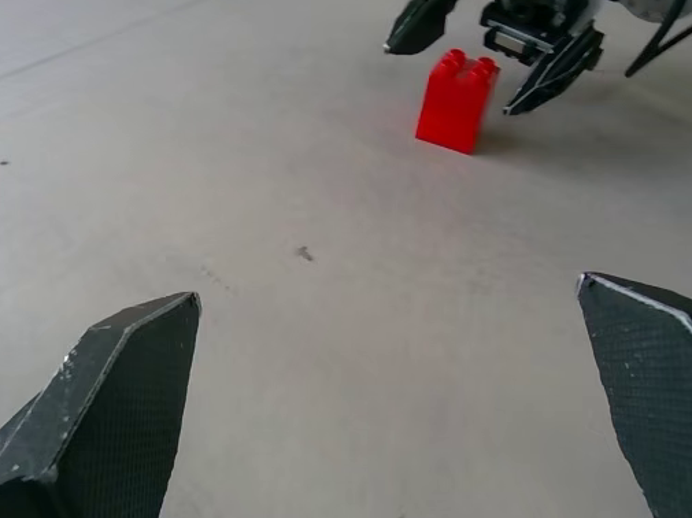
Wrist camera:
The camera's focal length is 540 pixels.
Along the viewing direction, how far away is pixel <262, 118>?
0.297 m.
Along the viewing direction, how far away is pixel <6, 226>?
0.218 m.
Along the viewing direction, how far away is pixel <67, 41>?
0.334 m.
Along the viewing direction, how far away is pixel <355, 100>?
0.320 m.
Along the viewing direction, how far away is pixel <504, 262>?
0.232 m.
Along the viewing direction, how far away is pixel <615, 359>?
0.088 m.
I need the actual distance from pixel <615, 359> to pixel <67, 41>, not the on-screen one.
0.361 m.
